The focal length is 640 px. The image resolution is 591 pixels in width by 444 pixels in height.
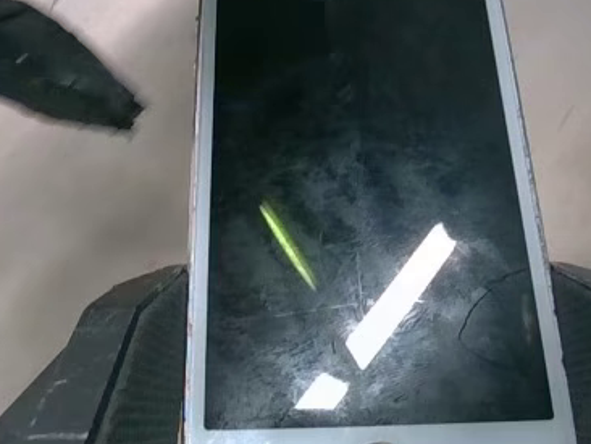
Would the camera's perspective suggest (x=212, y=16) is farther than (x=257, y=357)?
Yes

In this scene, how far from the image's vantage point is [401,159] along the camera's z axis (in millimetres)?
108

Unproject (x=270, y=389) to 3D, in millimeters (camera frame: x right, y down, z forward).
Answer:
(-4, 25, 94)

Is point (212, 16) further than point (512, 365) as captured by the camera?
Yes

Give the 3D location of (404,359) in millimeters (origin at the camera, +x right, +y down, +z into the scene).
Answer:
(16, 20, 94)

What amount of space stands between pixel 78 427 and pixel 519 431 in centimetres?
5.9

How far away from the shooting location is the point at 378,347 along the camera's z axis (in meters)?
0.095

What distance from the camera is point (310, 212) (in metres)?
0.105

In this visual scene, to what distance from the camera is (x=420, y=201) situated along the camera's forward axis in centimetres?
10.6

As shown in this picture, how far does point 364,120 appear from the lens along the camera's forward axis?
0.366 feet

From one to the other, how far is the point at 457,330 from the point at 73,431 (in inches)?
2.26

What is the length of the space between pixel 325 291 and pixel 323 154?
0.024 metres

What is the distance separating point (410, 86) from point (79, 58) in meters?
0.078

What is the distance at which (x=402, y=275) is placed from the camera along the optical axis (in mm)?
100

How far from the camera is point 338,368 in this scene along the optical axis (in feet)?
0.308

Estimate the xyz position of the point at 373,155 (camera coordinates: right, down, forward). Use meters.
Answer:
(0.013, -0.011, 0.109)

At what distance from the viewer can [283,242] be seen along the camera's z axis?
10.4 centimetres

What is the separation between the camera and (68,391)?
66 millimetres

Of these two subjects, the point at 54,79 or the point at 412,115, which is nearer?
the point at 412,115

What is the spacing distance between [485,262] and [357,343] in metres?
0.024
